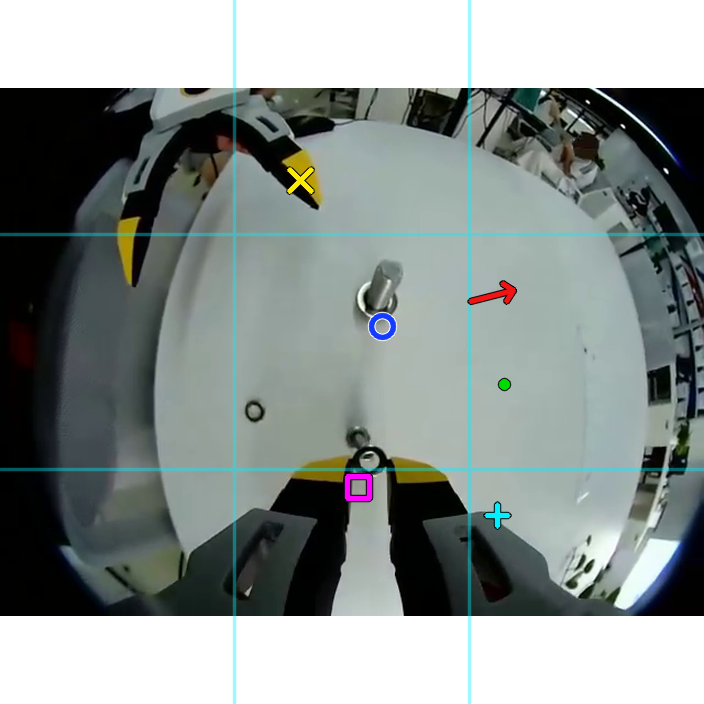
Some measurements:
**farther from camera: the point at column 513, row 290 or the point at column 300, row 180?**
the point at column 513, row 290

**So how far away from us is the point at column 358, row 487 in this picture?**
18.3 cm

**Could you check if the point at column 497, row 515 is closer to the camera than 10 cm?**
nope

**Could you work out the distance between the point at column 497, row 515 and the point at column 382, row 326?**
25.6 cm

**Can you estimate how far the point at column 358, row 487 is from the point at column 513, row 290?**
28.5 cm

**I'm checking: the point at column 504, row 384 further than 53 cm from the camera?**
nope

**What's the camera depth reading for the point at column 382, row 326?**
21.1 cm

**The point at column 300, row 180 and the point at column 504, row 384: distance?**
26.4 cm

